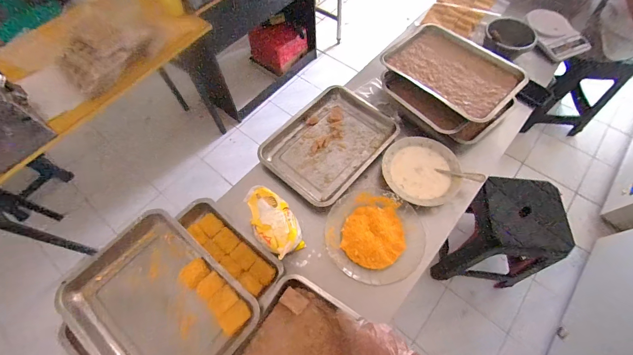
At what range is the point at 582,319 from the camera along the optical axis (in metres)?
1.239

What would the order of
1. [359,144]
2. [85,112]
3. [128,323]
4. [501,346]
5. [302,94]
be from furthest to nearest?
[302,94] > [501,346] > [85,112] > [359,144] > [128,323]

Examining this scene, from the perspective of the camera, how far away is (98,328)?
54.9 centimetres

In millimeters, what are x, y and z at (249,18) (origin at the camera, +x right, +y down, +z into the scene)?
(-387, -928, 1650)

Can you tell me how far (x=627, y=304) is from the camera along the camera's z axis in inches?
47.11

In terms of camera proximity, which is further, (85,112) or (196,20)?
(196,20)

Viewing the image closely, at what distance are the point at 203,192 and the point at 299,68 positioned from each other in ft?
3.394

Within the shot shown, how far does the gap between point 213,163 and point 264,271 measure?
125.0 centimetres

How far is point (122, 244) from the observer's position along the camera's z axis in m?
0.609

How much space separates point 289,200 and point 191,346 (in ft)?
1.200

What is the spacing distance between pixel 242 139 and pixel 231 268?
1.290 metres

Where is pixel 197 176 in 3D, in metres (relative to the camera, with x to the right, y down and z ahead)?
(-0.724, -0.004, 1.734)

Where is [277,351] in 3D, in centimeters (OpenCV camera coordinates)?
(-7.8, 34.3, 55.9)

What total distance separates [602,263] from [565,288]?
0.191 m

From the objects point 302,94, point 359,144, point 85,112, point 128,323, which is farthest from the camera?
point 302,94

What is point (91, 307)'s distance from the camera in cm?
56.2

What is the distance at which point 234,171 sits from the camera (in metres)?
1.779

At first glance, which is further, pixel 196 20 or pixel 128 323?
pixel 196 20

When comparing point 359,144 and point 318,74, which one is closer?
point 359,144

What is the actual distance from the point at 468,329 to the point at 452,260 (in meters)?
0.381

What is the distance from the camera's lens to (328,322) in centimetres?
58.1

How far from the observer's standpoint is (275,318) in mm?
580

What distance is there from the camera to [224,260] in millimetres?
650
